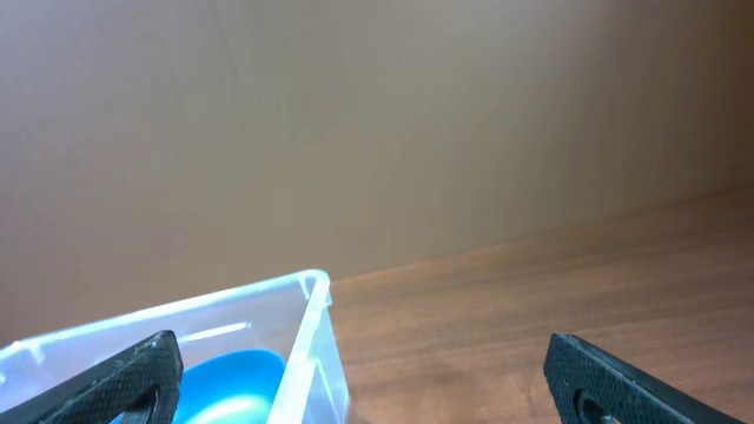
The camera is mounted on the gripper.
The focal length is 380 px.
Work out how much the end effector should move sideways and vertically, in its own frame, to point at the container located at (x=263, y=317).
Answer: Move 11.5 cm left and 19.2 cm down.
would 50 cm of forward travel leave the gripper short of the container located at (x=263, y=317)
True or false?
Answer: false
